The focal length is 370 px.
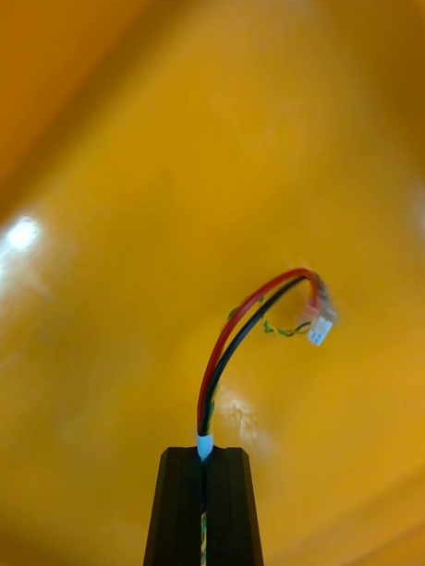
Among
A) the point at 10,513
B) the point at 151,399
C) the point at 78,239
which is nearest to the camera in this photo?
the point at 78,239

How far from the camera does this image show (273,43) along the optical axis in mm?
106

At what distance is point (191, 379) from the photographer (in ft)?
0.50

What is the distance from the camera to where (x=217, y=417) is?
0.16 metres

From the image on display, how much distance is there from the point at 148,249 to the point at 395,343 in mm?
109

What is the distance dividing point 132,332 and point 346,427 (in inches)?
4.34

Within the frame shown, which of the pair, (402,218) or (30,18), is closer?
(30,18)

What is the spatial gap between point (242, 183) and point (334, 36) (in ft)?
0.16

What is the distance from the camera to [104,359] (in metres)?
0.15

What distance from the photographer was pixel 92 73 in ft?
0.35

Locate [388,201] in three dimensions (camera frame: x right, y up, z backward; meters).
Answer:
(0.062, 0.029, -0.128)

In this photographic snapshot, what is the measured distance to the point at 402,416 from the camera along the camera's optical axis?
171 mm

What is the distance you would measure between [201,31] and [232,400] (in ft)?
0.45

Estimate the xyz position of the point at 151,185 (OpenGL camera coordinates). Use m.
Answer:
(-0.020, 0.032, -0.120)

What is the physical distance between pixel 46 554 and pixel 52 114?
0.22m

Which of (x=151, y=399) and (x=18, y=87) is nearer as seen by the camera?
(x=18, y=87)

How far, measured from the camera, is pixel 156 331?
143mm

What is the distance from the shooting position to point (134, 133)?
0.11m

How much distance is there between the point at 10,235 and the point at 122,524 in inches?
6.25

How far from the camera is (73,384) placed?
15.0cm

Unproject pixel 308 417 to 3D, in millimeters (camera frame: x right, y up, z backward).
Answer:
(44, -62, -167)

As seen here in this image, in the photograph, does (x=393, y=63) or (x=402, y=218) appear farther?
(x=402, y=218)

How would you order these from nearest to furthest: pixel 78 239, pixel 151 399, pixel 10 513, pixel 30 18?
pixel 30 18 < pixel 78 239 < pixel 151 399 < pixel 10 513
